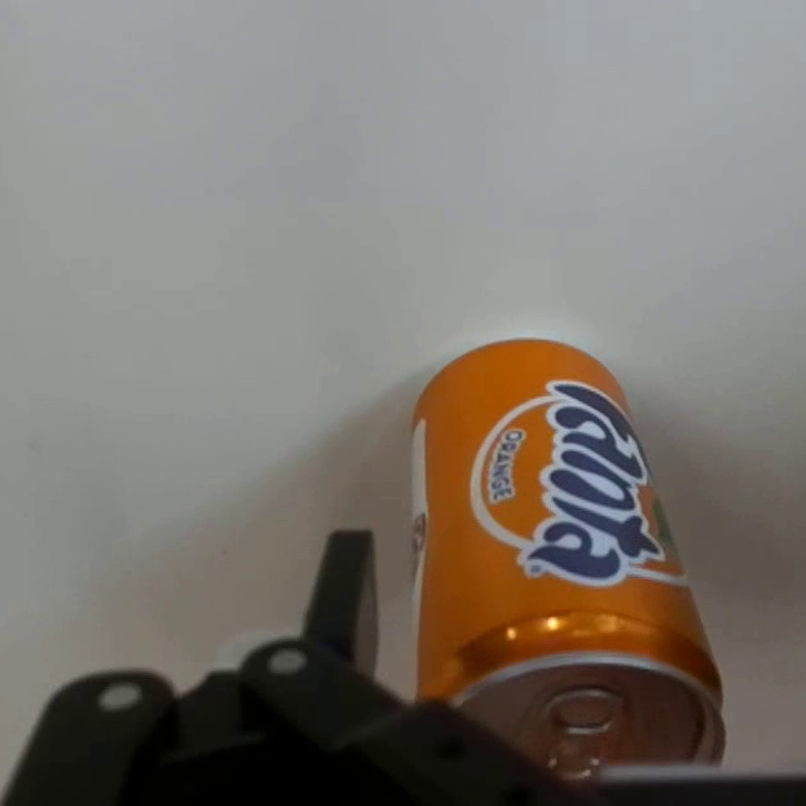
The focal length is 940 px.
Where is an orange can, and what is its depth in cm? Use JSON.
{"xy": [566, 655], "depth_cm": 16.0}
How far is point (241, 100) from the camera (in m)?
0.203
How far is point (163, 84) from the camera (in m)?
0.200
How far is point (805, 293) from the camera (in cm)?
23.8
